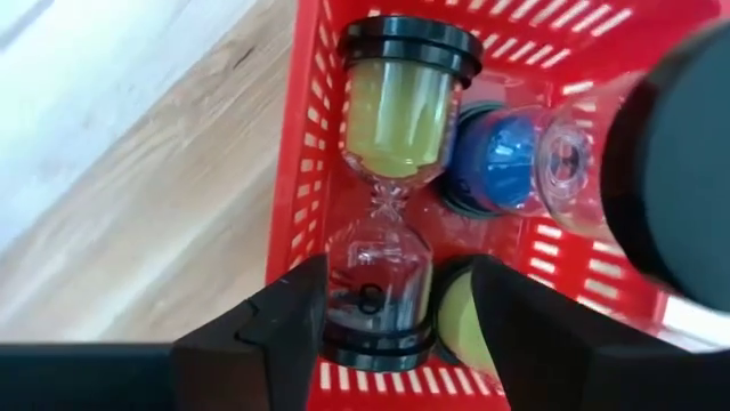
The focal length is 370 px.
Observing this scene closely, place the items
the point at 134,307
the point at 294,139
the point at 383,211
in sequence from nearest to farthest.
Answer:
the point at 294,139 → the point at 383,211 → the point at 134,307

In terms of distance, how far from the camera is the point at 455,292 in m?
0.137

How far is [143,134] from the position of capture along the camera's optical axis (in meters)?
0.134

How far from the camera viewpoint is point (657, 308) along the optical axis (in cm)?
11.9

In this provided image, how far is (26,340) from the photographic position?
13.8cm

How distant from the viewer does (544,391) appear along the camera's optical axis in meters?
0.070

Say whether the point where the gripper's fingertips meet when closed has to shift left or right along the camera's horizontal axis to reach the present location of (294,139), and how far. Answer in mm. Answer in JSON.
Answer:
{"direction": "left", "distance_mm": 29}

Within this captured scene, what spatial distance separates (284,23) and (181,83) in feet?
0.143

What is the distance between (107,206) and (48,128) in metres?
0.033

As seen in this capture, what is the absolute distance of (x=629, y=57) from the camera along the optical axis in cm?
12.6

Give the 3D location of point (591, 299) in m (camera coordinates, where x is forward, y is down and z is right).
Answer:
(0.136, 0.034, 0.083)

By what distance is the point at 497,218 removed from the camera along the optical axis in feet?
0.511

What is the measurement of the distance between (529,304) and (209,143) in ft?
0.391

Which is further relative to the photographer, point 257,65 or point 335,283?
point 257,65

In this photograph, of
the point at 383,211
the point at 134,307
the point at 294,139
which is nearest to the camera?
the point at 294,139

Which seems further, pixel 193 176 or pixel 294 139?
pixel 193 176

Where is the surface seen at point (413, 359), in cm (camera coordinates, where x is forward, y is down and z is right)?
(11.5, 4.7, 1.5)

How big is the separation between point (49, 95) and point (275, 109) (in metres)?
0.077

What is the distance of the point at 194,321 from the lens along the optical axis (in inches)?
5.74

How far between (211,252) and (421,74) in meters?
0.101

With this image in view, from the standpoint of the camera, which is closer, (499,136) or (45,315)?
(499,136)

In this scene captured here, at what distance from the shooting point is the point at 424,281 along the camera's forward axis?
120 millimetres

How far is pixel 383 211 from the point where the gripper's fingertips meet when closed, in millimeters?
21

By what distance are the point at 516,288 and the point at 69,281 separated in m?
0.154

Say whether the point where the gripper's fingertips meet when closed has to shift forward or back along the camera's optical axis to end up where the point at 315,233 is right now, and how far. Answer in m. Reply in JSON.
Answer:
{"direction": "forward", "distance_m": 0.024}

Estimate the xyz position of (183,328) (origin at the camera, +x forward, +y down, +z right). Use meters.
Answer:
(0.145, 0.048, -0.072)

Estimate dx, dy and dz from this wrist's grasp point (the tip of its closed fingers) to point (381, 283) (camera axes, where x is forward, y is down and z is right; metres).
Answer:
(0.006, 0.005, -0.005)
